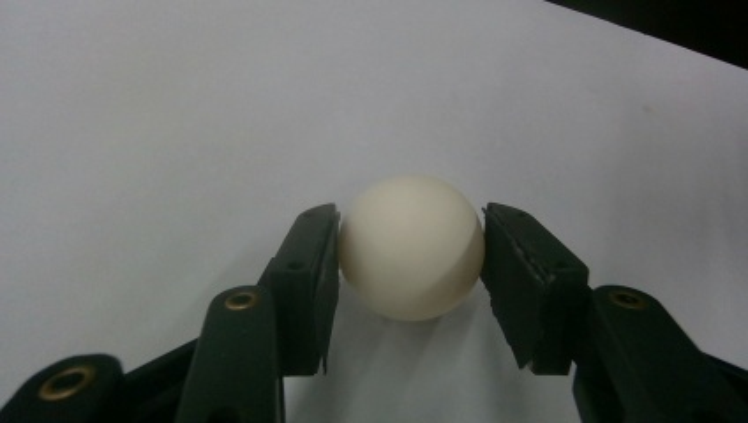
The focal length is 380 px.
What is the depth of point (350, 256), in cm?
8.7
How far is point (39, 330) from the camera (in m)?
0.10
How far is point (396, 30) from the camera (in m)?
0.21
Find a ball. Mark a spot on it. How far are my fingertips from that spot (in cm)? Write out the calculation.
Where the fingertips would meet: pixel (406, 237), depth ≈ 11.4 cm
Ball: pixel (410, 245), depth ≈ 7.8 cm
Forward = object depth − fingertip depth = 7.8 − 11.4 = -3.6 cm
Right of the fingertips ≈ -0.2 cm
Down from the fingertips ≈ 0.0 cm
Total distance = √(forward² + right² + down²) = √((-3.6)² + (-0.2)² + 0.0²) = 3.6 cm
